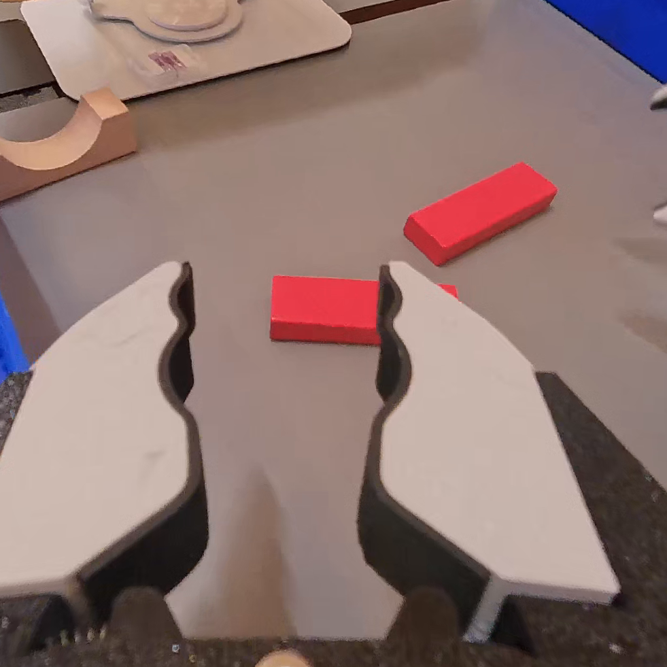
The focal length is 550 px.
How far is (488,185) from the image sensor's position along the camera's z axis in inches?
12.68

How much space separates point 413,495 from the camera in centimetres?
7.3

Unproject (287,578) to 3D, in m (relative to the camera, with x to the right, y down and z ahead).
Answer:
(-0.018, 0.090, 0.206)

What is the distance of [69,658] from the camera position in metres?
0.050

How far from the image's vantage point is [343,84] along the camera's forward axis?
0.390 meters

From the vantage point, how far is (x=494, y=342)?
10.1 cm

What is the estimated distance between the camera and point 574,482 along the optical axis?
3.02 inches

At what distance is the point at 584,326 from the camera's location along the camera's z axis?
29.1cm

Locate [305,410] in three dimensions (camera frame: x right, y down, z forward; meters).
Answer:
(-0.014, 0.034, 0.245)

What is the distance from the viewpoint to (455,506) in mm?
72

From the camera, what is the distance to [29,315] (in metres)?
0.253
